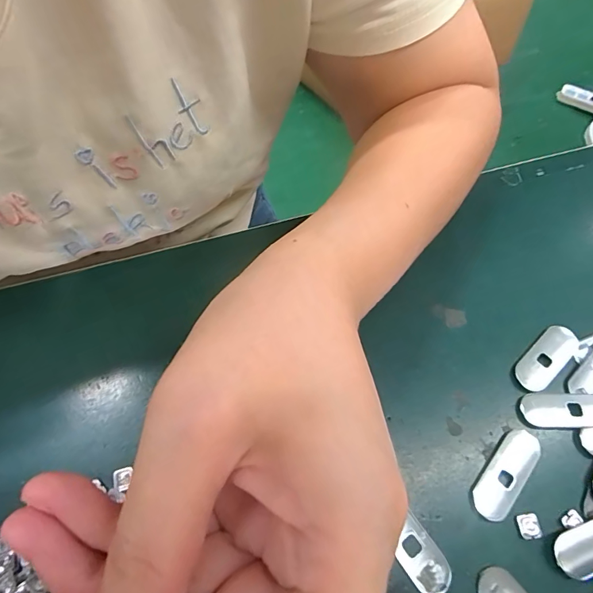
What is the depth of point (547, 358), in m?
0.23
